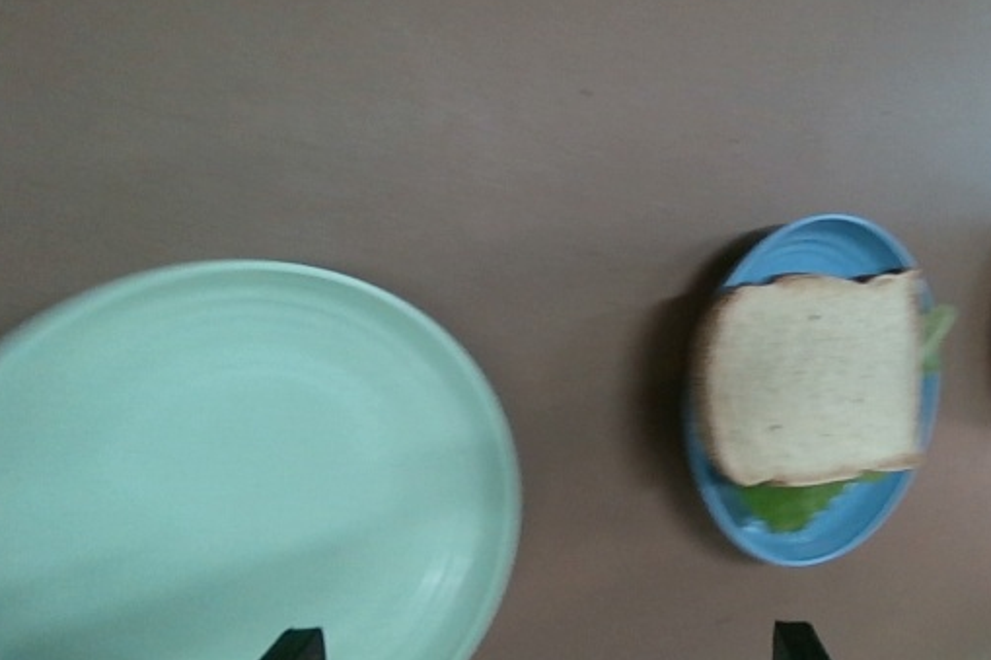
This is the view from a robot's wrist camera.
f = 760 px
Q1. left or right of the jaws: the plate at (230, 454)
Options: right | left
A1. left

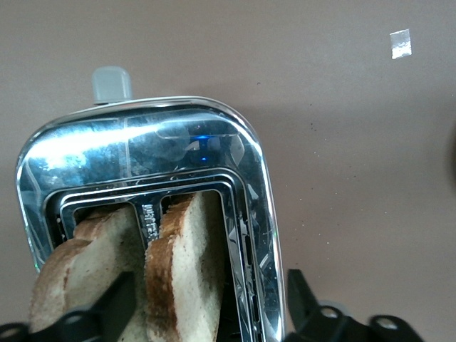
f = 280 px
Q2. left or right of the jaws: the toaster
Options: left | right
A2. left

